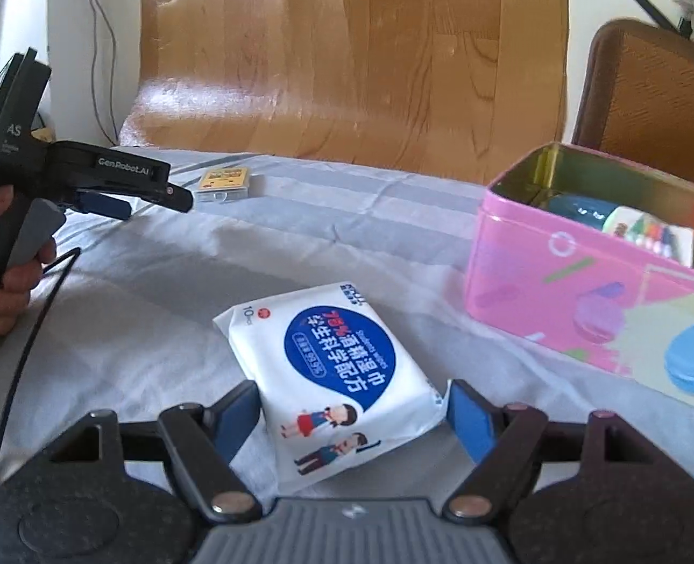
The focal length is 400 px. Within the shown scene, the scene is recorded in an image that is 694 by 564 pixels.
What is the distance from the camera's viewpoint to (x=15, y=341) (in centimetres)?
18.1

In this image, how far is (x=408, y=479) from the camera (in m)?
0.13

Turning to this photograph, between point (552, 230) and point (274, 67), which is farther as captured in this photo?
point (274, 67)

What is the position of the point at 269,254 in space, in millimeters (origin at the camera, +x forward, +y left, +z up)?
(272, 53, 19)

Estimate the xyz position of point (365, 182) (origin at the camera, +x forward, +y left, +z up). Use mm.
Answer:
(426, -20, 108)

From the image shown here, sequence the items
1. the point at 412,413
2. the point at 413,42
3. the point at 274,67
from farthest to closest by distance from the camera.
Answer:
the point at 274,67, the point at 413,42, the point at 412,413

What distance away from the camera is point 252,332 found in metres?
0.15

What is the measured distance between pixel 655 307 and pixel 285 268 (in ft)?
0.70

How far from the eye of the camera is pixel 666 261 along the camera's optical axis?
13.6 centimetres

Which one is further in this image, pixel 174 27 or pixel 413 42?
pixel 174 27

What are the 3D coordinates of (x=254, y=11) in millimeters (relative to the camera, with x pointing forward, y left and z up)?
(514, 145, 425)

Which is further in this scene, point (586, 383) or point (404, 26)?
point (404, 26)

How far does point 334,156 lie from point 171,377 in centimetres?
43.7

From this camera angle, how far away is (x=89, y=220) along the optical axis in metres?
0.33

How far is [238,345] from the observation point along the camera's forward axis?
145 mm

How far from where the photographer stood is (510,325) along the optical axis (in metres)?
0.20

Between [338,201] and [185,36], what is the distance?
514 mm

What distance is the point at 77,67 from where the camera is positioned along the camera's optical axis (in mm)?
627

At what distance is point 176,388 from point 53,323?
11.0cm

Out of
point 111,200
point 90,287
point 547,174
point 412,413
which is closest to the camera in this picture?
point 412,413

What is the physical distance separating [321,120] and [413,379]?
1.653 feet

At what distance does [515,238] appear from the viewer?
182mm

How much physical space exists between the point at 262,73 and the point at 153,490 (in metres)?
0.64
